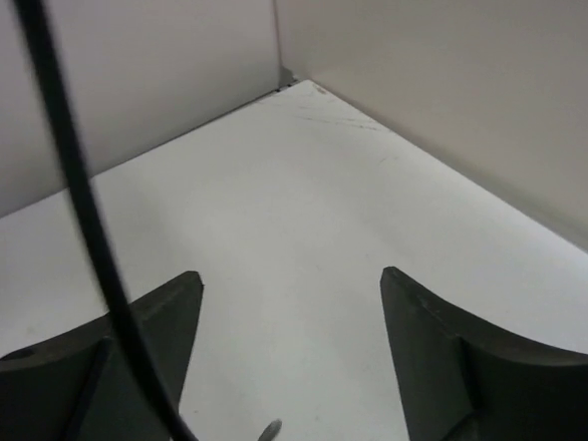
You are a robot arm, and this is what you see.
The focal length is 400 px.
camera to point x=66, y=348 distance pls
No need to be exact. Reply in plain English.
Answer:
Approximately 79 mm.
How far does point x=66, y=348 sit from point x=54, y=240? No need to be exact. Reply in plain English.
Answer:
Close to 593 mm.
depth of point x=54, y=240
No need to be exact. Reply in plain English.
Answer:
Point x=54, y=240 sits about 587 mm away.
